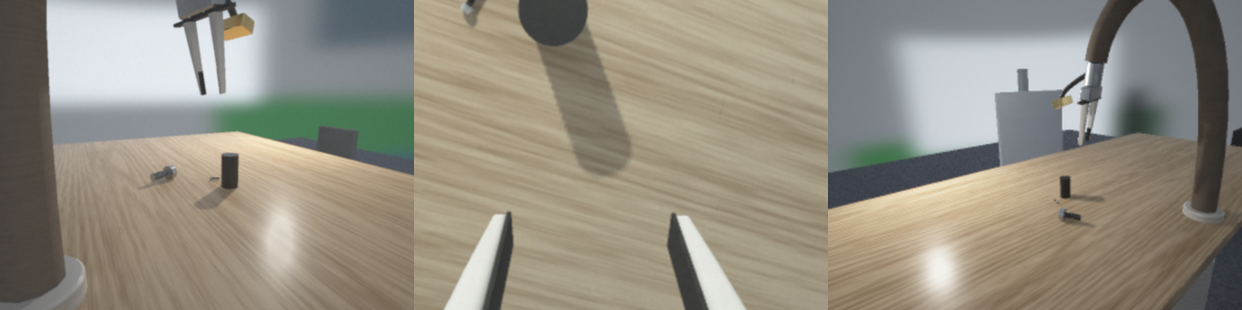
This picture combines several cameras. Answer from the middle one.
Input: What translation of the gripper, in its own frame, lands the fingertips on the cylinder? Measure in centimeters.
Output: Left: 1.6cm, up: 3.9cm, forward: 12.2cm
